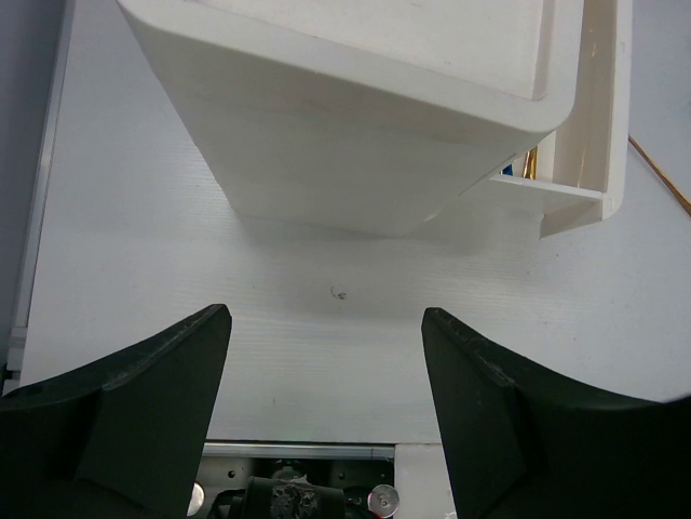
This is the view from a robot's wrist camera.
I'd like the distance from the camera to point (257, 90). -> 6.9 inches
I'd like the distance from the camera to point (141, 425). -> 3.3 inches
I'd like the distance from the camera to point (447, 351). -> 4.7 inches
